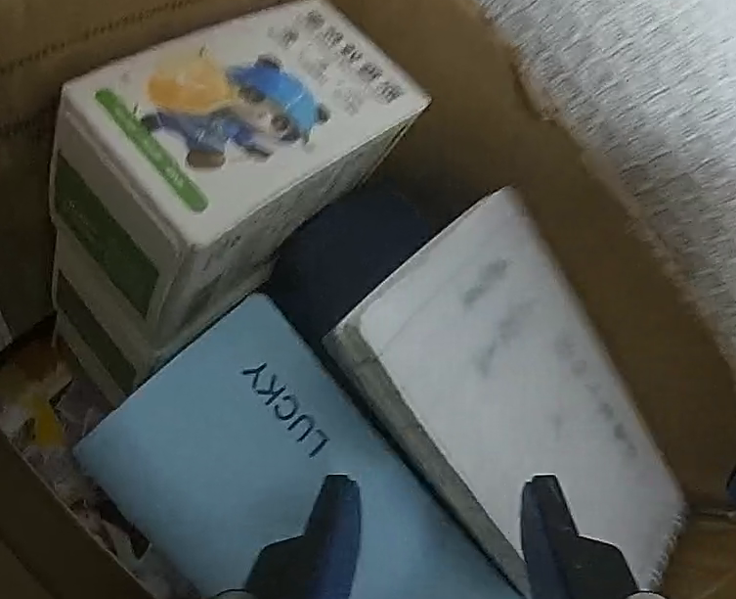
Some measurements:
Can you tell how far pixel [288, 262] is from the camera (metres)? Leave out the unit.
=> 0.158
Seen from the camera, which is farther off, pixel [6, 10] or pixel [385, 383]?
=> pixel [385, 383]
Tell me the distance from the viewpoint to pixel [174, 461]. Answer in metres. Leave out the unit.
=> 0.127
